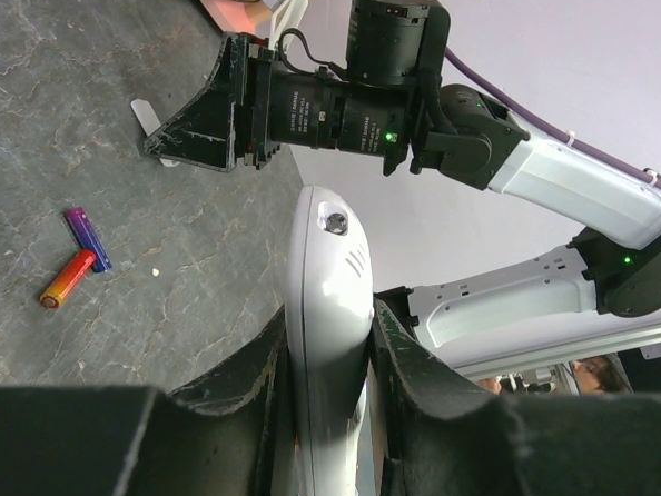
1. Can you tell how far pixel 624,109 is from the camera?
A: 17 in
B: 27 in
B
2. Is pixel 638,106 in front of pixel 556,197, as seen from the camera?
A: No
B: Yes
A
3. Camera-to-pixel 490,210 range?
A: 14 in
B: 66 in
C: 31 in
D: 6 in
C
